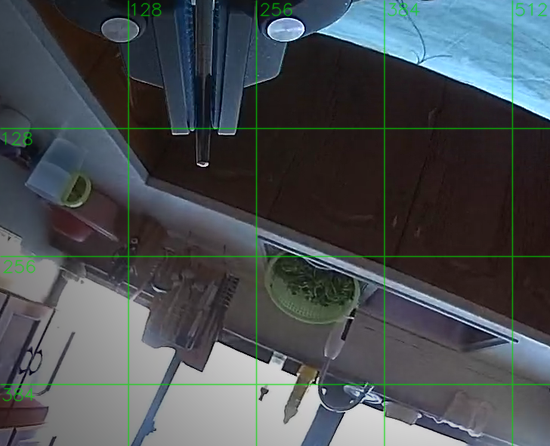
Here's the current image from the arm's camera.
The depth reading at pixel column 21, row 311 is 1.32 metres.
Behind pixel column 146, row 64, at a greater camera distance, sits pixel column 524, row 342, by 1.06 metres.
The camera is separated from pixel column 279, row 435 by 1.73 metres.
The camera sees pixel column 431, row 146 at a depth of 1.29 metres.
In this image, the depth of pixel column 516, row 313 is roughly 1.11 metres.
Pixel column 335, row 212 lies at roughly 1.24 metres from the camera.
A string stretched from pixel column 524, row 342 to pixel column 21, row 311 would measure 1.54 metres.
